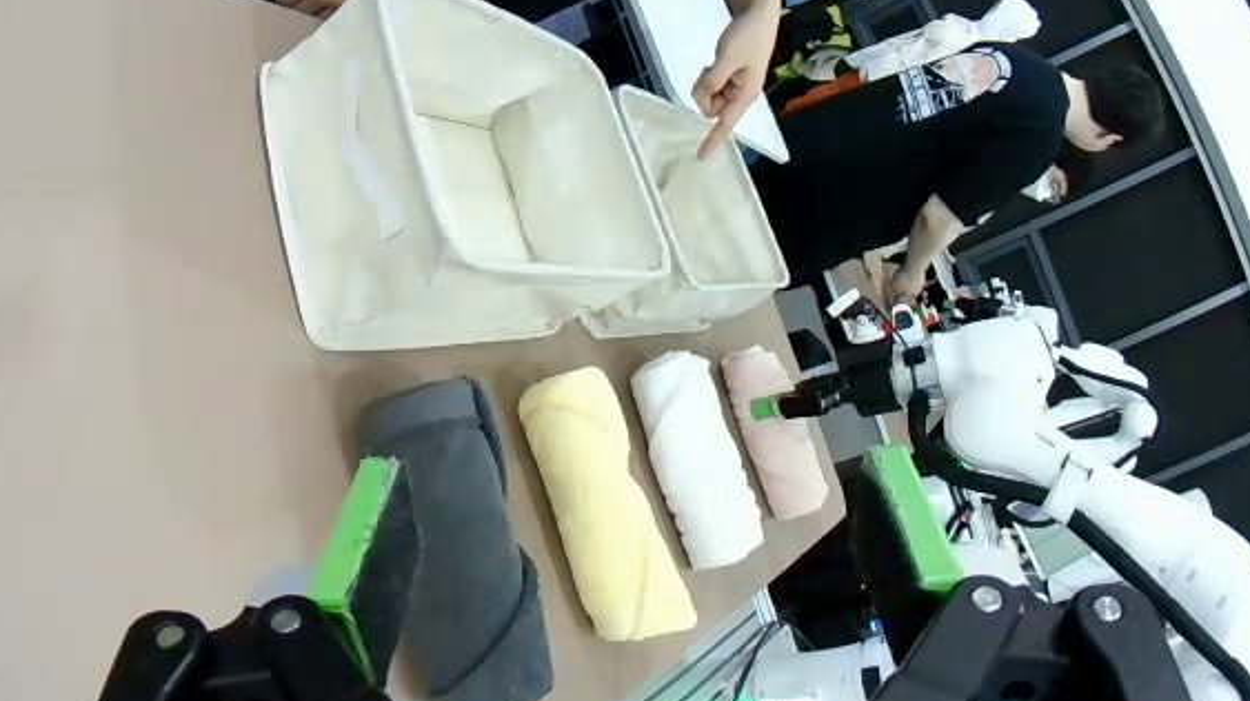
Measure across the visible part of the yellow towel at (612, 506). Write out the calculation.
Physical size ~ 7.2 cm
Opposite edges: (557, 526), (644, 495)
Size in pixels = sqrt((644 - 557)**2 + (526 - 495)**2) = 92 px
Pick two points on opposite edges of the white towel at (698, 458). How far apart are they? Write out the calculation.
Physical size ~ 8.1 cm
Opposite edges: (655, 473), (735, 446)
Size in pixels = sqrt((735 - 655)**2 + (473 - 446)**2) = 84 px
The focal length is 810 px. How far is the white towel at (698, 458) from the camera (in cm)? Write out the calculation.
Depth = focal length * physical size / size in pixels = 810 * 8.1 / 84 = 78.1 cm
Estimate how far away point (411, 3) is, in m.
0.53
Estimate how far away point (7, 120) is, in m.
0.34
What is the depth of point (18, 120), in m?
0.35
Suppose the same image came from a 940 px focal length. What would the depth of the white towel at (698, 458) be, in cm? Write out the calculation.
Depth = focal length * physical size / size in pixels = 940 * 8.1 / 84 = 90.6 cm
